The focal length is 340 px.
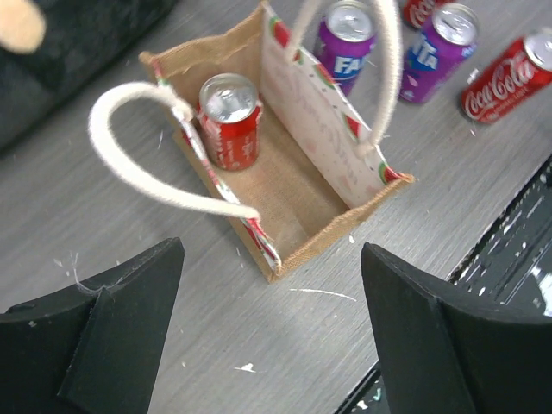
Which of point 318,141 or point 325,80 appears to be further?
point 318,141

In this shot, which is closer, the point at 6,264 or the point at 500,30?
the point at 6,264

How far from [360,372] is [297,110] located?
30.2 centimetres

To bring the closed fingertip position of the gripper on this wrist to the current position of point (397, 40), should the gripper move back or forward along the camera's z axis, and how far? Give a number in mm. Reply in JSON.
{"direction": "forward", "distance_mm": 44}

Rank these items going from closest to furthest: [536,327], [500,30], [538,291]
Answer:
1. [536,327]
2. [538,291]
3. [500,30]

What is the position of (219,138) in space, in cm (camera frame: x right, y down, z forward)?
(-5.6, -6.9, 33.2)

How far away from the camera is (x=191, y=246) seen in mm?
397

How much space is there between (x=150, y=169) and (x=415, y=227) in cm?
33.9

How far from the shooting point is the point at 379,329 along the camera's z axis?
4.85 inches

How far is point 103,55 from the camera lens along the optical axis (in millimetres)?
373

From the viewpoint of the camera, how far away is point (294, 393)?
0.366 meters

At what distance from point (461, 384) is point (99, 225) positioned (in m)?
0.408

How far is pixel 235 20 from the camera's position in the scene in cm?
48.0

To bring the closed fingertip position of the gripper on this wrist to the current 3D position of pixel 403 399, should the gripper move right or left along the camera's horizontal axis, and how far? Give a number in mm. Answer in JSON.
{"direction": "right", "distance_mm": 41}

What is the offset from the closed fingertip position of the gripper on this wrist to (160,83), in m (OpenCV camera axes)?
(-0.095, -0.123, 0.133)

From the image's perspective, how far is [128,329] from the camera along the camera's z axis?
3.75 inches

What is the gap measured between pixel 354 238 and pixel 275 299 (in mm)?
120

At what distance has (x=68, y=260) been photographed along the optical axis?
38.3 centimetres

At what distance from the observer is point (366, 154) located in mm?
293

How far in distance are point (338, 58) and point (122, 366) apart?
14.28 inches

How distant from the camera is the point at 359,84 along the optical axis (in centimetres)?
46.8

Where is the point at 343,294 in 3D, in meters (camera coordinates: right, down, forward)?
(0.080, 0.101, 0.396)

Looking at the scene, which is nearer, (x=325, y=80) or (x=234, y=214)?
(x=234, y=214)

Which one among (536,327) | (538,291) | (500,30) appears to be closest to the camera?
(536,327)

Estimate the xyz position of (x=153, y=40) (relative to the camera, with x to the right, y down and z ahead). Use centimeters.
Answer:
(-16.9, -23.3, 46.2)

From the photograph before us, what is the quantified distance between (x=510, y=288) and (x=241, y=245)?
1.096ft

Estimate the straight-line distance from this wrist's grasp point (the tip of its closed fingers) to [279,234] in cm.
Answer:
25.5
